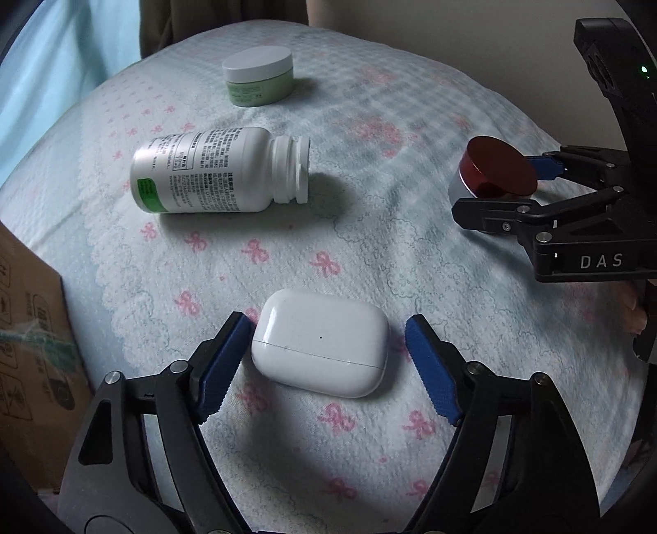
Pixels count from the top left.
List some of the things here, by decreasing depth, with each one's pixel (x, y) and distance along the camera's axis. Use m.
- green jar with white lid: [258, 76], 0.173 m
- white pill bottle: [234, 169], 0.111 m
- white earbuds case: [334, 346], 0.094 m

